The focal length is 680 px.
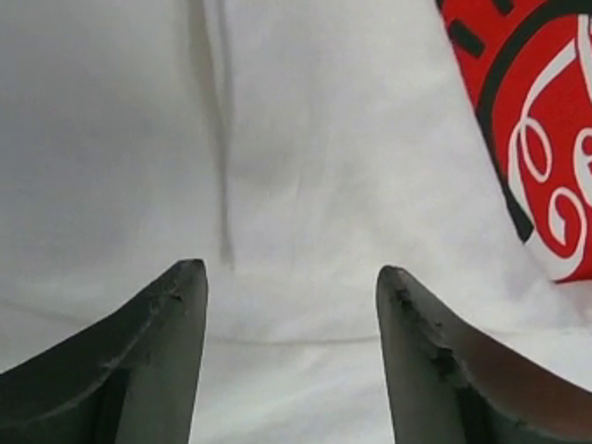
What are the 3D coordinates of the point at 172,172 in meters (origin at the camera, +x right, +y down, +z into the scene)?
(-0.031, -0.012, 0.169)

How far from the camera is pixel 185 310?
0.411 feet

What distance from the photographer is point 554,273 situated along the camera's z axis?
27.0 cm

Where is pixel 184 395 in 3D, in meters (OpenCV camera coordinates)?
(-0.021, 0.032, 0.127)

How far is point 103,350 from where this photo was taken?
0.094m

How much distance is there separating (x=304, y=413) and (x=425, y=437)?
121mm

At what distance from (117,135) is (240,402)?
0.290 feet

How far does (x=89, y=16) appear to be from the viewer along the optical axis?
0.476 feet

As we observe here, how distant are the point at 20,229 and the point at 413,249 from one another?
11.7 cm

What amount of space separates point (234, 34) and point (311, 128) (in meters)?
0.034

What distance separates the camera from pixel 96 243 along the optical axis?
16.5cm

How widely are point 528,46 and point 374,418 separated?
13.5cm

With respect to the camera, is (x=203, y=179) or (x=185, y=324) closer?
(x=185, y=324)

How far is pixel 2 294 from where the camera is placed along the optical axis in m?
0.157

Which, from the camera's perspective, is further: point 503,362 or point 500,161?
point 500,161

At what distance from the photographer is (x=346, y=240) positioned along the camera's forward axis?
0.202m

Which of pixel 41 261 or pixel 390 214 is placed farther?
pixel 390 214

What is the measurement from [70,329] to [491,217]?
0.138 meters

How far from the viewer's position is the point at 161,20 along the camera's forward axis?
153 millimetres

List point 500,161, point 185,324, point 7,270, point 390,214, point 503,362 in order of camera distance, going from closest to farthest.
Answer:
point 503,362 < point 185,324 < point 7,270 < point 390,214 < point 500,161

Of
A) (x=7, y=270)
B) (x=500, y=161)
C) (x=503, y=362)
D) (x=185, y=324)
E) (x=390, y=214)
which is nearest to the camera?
(x=503, y=362)

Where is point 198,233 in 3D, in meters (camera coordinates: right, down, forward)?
(-0.025, 0.003, 0.178)

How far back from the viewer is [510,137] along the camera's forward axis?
0.748 ft
